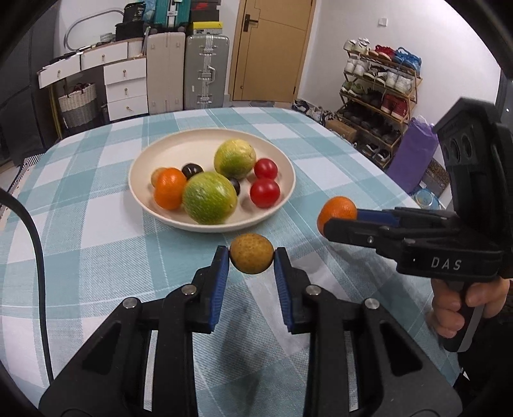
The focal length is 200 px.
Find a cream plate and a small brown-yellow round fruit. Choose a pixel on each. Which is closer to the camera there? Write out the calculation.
Cream plate: at (141, 166), depth ≈ 21.7 cm
Small brown-yellow round fruit: at (252, 257), depth ≈ 11.5 cm
Comparison: 11.5 < 21.7
Answer: small brown-yellow round fruit
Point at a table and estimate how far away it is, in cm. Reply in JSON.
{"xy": [336, 154], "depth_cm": 35.7}
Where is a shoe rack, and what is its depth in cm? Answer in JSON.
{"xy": [378, 96], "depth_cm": 121.5}
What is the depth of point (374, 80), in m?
1.099
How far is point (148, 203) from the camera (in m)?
0.189
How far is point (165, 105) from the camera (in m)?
1.367
